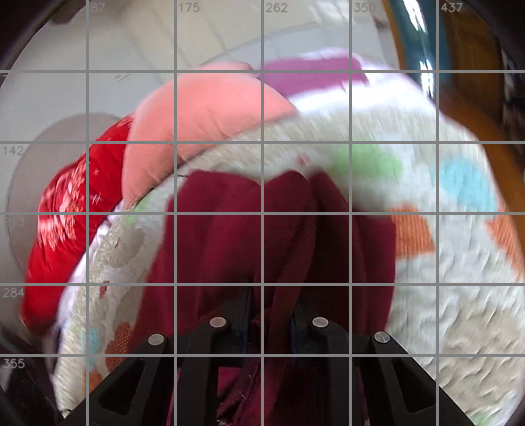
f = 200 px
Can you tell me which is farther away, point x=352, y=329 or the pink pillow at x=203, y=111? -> pink pillow at x=203, y=111
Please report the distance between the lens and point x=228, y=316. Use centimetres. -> 7.8
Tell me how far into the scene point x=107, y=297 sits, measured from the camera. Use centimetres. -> 26.8
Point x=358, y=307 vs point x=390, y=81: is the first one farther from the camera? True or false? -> False.
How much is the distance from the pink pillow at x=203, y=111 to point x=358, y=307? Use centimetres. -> 36.3
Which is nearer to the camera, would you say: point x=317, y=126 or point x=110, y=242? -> point x=317, y=126
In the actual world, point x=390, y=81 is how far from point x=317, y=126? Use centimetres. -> 30.0
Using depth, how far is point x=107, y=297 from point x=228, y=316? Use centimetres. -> 33.5
